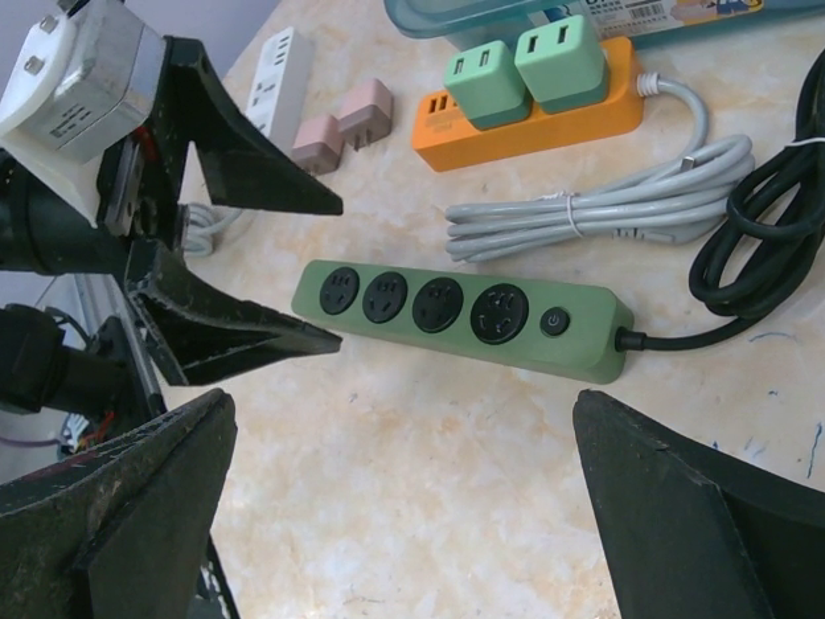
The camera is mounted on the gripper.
<question>Which way should the gripper drift, right or left, to bump into the plug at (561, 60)?</question>
<answer>right</answer>
<question>Suppose the image is a map with north at the top. Is the green power strip at (533, 324) north of the plug?</question>
<answer>no</answer>
<question>Ranked by vertical place in the image, with rank 1 nearest the top edge, which of the green power strip at (533, 324) or the plug has the higher-numbered rank?</question>
<answer>the green power strip</answer>
